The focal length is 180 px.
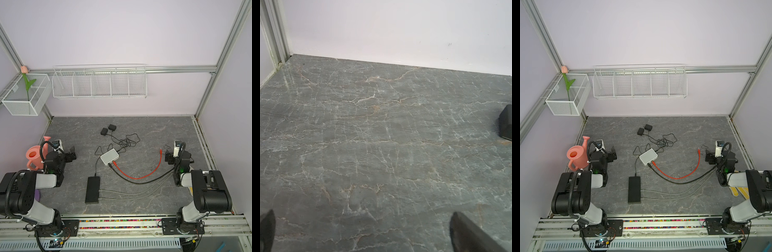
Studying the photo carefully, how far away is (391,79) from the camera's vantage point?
1.200 feet

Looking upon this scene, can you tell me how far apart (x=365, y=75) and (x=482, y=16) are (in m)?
0.251

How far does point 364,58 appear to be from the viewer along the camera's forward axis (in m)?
0.419

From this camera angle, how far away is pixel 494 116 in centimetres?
32.2

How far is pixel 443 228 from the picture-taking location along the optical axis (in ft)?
0.620

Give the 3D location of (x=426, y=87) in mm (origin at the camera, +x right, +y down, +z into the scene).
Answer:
(75, -70, 359)

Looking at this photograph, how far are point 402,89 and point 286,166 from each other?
0.238m

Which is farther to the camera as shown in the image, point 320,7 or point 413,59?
point 413,59

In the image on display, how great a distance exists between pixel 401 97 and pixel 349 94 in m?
0.094

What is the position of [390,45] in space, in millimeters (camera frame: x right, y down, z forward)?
(8, -172, 408)

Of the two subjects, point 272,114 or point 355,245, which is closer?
point 355,245

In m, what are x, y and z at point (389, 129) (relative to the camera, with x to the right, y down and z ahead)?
(0.004, 0.004, 0.271)

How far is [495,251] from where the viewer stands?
0.075 metres

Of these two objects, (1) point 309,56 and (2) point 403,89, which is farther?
(1) point 309,56

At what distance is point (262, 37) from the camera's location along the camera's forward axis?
1.145ft

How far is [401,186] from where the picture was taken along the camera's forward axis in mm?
212

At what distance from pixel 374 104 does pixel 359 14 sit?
0.651 ft

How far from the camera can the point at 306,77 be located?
0.337 metres

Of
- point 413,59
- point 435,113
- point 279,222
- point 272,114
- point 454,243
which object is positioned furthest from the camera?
point 413,59

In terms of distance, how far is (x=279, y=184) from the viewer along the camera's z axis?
0.188 metres

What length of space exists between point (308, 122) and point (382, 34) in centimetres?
25.4

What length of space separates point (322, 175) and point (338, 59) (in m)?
0.285

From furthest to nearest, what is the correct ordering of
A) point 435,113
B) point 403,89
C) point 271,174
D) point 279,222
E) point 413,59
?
point 413,59 > point 403,89 > point 435,113 > point 271,174 > point 279,222
